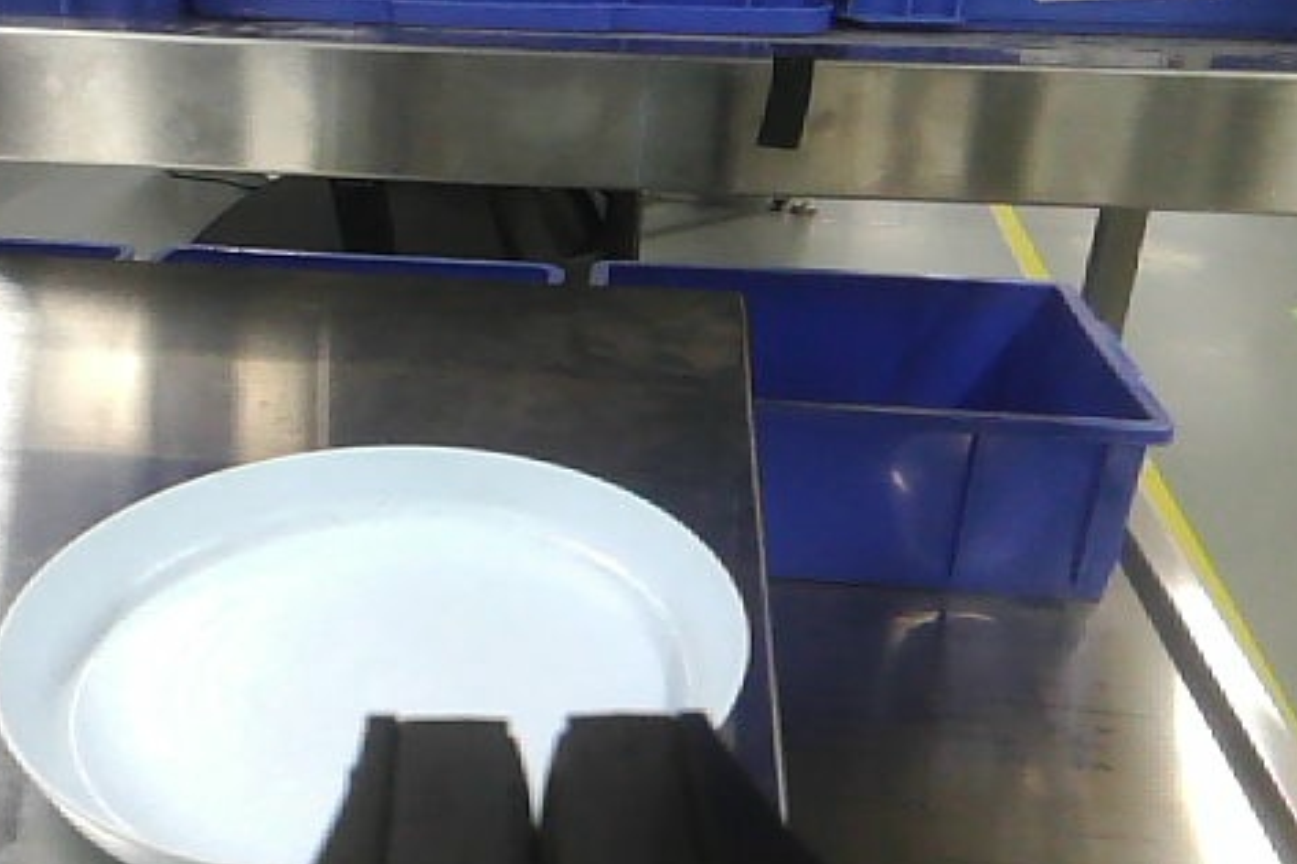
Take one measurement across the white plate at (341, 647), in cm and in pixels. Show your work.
Real span ≈ 17.8 cm
Edge pixels: (37, 778), (660, 512)
Span in the image = √((660 − 37)² + (778 − 512)²) = 677 px
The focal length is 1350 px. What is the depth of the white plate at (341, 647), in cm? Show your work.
Depth = focal length × real span ÷ span in the image = 1350 × 17.8 ÷ 677 = 35.5 cm
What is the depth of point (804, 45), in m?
0.59
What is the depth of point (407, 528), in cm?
41.1
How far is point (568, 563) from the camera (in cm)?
39.5
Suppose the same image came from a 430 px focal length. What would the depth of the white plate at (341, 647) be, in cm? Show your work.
Depth = focal length × real span ÷ span in the image = 430 × 17.8 ÷ 677 = 11.3 cm
